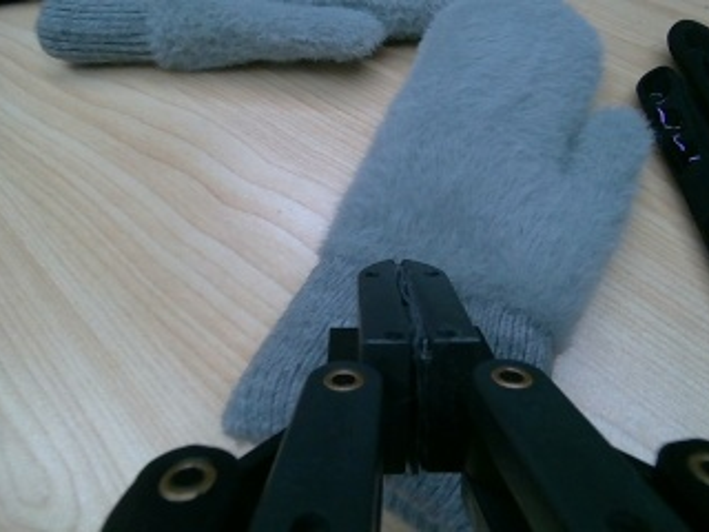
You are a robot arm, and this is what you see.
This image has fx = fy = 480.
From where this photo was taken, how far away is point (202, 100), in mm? 231 millimeters.
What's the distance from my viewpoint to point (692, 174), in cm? 18.2 centimeters.
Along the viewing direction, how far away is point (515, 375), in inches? 2.8 inches.
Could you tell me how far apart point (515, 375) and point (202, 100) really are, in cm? 20.9 centimeters.
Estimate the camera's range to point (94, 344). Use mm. 172 millimeters.
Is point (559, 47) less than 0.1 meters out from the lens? No.
